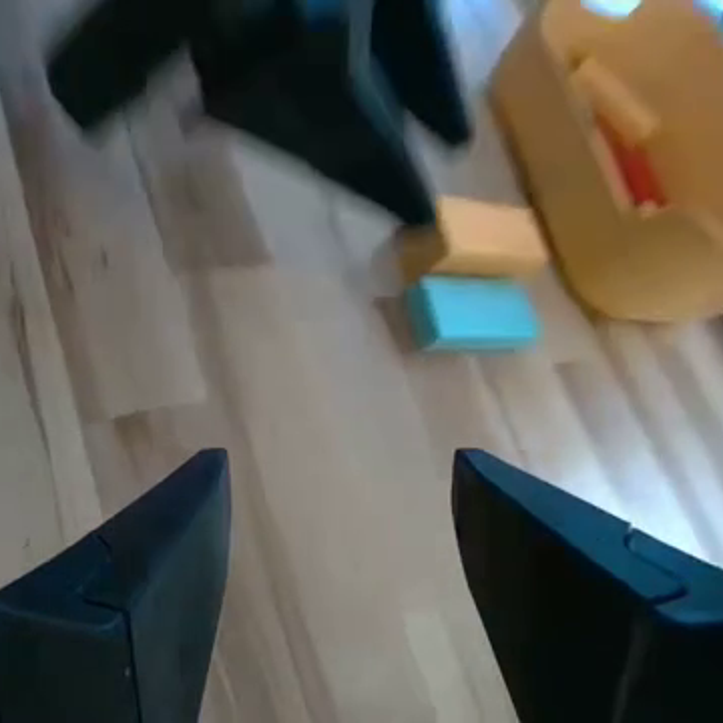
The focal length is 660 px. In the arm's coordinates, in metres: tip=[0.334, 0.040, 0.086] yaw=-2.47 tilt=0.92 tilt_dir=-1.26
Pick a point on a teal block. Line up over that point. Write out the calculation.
Teal block: at (468, 312)
Where the gripper would land: (177, 572)
Offset right in the image ~ 0.114 m
Offset up in the image ~ 0.113 m
Image right, in the arm's axes = (cos(yaw), sin(yaw)) = (cos(-2.47), sin(-2.47)) = (-0.783, -0.622)
Image up, in the arm's axes = (-sin(yaw), cos(yaw)) = (0.622, -0.783)
Move = offset right * image right + offset up * image up = 0.114 * (-0.783, -0.622) + 0.113 * (0.622, -0.783) = (-0.019, -0.159) m
Goal = tip + move = (0.334, 0.040) + (-0.019, -0.159) = (0.315, -0.119) m
Distance to move = sqrt((-0.019)**2 + (-0.159)**2) = 0.160 m
Already lined up (within 0.02 m)? 0.160 >= 0.02, so no
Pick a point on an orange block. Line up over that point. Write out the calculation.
Orange block: at (483, 242)
Where the gripper would land: (177, 572)
Offset right in the image ~ 0.115 m
Offset up in the image ~ 0.141 m
Image right, in the arm's axes = (cos(yaw), sin(yaw)) = (cos(-2.47), sin(-2.47)) = (-0.783, -0.622)
Image up, in the arm's axes = (-sin(yaw), cos(yaw)) = (0.622, -0.783)
Move = offset right * image right + offset up * image up = 0.115 * (-0.783, -0.622) + 0.141 * (0.622, -0.783) = (-0.002, -0.182) m
Goal = tip + move = (0.334, 0.040) + (-0.002, -0.182) = (0.332, -0.142) m
Distance to move = sqrt((-0.002)**2 + (-0.182)**2) = 0.182 m
Already lined up (within 0.02 m)? 0.182 >= 0.02, so no
